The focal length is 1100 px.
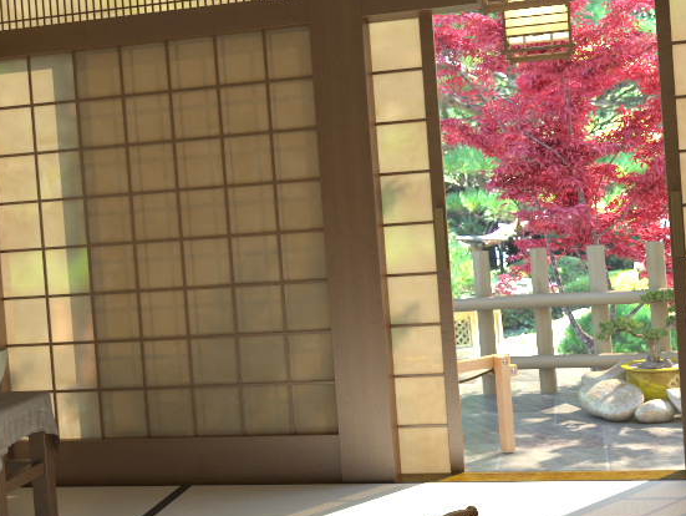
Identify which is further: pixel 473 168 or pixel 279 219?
pixel 473 168

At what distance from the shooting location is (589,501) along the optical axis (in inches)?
189

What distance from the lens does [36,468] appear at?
4.89 meters

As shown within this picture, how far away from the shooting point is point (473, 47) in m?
9.06

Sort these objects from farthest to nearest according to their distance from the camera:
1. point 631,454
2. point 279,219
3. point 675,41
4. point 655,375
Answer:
point 655,375 > point 631,454 > point 279,219 > point 675,41

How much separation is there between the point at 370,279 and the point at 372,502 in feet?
3.40

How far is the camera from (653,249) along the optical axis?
7.71m

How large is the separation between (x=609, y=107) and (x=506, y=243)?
67.6 inches

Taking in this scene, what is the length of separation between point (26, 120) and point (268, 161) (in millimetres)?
1328

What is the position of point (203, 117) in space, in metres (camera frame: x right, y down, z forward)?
(-0.70, -0.70, 5.50)

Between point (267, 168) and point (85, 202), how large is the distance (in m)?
0.99

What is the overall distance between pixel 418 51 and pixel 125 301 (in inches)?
76.8

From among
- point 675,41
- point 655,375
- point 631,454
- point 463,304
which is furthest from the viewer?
point 463,304

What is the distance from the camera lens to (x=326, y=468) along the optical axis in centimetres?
544

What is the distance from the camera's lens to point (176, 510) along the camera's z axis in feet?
16.6

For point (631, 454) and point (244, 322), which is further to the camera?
point (631, 454)

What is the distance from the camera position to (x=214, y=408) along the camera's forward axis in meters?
5.59

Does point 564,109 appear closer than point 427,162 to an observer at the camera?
No

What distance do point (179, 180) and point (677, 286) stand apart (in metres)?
2.46

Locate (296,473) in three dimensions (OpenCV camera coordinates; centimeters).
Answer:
(-23, 106, 548)

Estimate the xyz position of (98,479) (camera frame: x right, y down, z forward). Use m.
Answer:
(-1.26, 1.14, 5.69)

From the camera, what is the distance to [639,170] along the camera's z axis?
11218 mm

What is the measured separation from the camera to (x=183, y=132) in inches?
218
